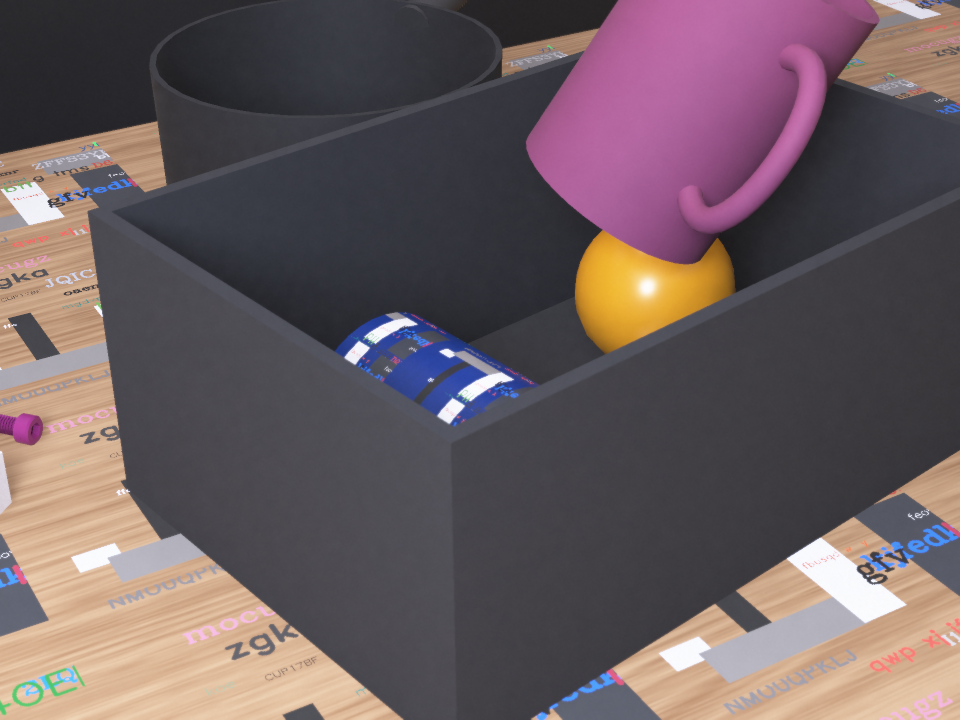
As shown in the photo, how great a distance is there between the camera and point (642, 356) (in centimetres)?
49.1

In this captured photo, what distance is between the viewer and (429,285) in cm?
69.9

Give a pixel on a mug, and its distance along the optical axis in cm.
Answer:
[692,113], 59.5 cm

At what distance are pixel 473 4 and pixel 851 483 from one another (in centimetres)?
84.7

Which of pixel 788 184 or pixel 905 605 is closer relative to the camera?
pixel 905 605

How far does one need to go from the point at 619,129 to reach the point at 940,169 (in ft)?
0.463

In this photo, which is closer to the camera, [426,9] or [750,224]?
[750,224]

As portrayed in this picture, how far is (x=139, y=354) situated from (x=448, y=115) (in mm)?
168

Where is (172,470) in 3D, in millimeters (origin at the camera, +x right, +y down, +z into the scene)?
(-113, 41, 599)

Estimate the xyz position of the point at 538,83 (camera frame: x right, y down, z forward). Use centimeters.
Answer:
(2.5, -11.8, 69.6)

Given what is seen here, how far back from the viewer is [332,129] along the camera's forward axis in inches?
28.37

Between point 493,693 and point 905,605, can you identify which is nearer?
point 493,693

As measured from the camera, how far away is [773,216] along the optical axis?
0.731m

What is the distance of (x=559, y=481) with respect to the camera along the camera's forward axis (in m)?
0.487

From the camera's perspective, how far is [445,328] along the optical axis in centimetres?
71.6

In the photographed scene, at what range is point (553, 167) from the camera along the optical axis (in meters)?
0.624

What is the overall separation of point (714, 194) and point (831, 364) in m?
0.088

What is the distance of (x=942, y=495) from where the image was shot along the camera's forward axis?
63.1 centimetres
